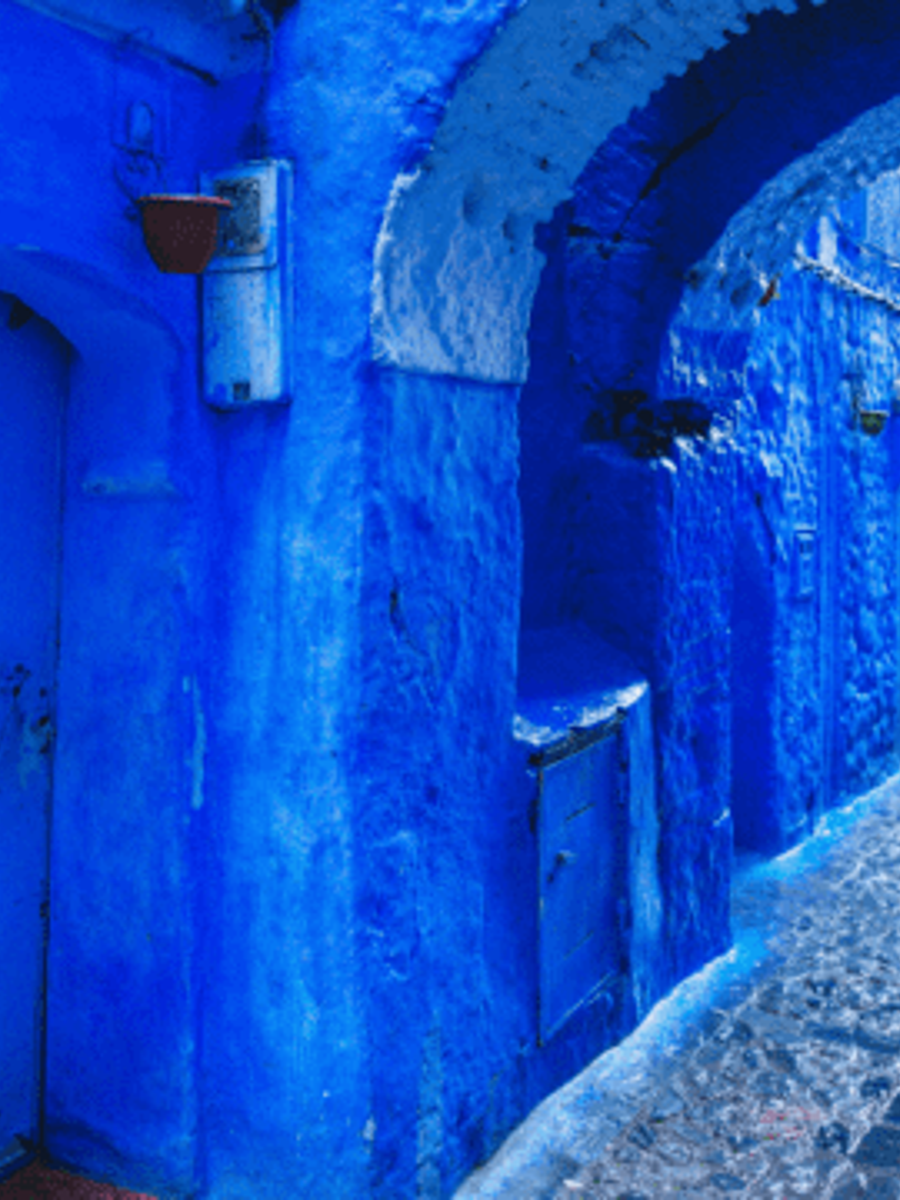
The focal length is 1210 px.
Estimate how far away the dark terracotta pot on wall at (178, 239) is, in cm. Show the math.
Edges: (136, 204), (231, 204)
Physical span ≈ 23.7 cm
Span in the image = 231 - 136 = 95 px
Distance = focal length · physical span / span in the image = 1210 · 23.7 / 95 = 301.9 cm
